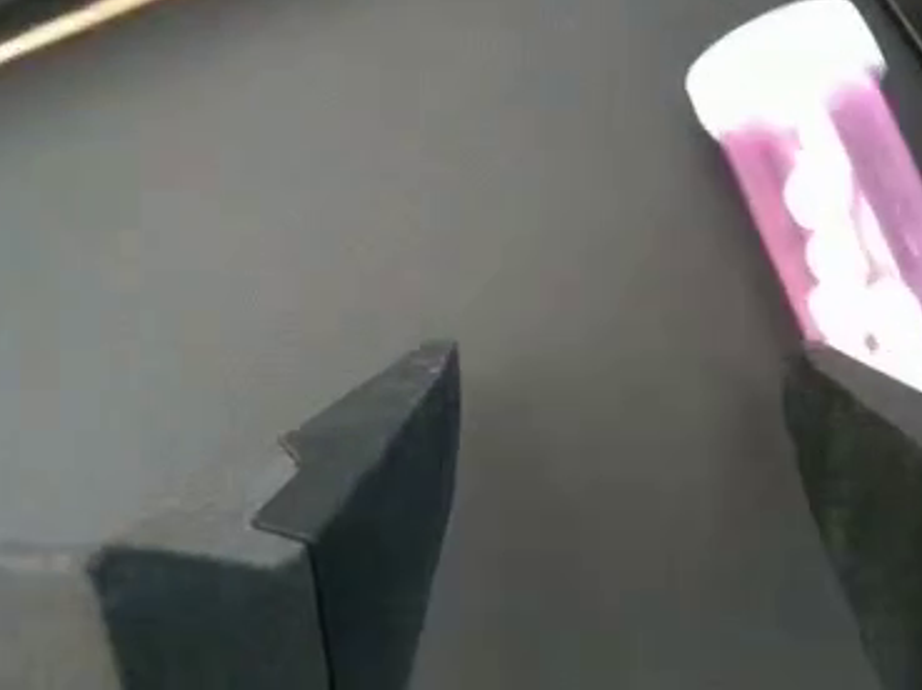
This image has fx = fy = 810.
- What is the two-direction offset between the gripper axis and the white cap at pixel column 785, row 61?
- 2.5 centimeters to the right; 4.1 centimeters up.
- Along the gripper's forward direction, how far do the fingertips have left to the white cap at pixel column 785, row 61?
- 2.4 centimeters.
